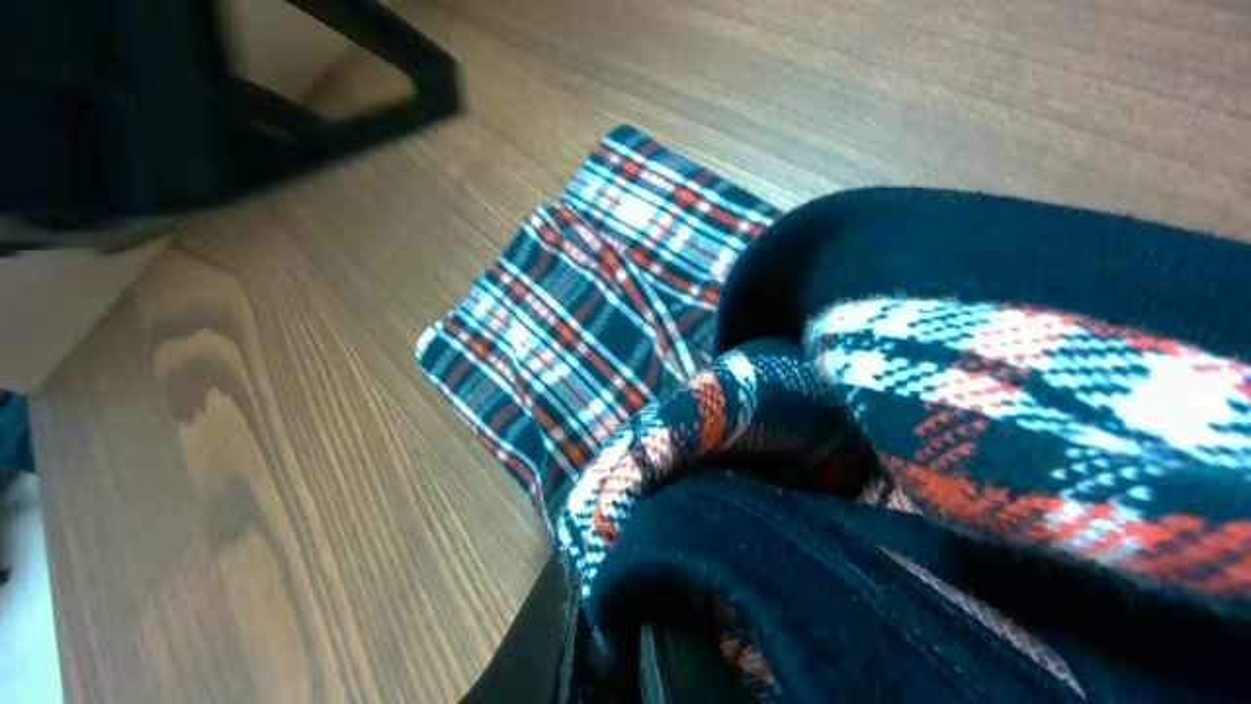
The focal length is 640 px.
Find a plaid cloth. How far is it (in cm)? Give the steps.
Pixel: (575, 333)
Edge pixels: (480, 437), (720, 179)
Span in the image = √((720 - 480)² + (437 - 179)²) = 352 px
Physical span ≈ 17.6 cm
Depth = focal length × physical span / span in the image = 640 × 17.6 / 352 = 32.0 cm
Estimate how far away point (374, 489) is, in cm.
36.3
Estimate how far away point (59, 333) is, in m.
0.571
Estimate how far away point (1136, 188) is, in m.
0.254
